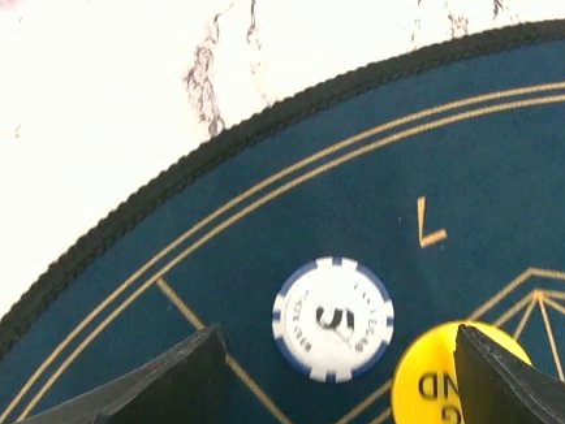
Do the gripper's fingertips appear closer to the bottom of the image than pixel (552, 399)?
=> No.
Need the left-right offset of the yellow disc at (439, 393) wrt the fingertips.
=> Right by 3.3 cm.
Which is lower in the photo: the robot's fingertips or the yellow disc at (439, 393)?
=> The yellow disc at (439, 393).
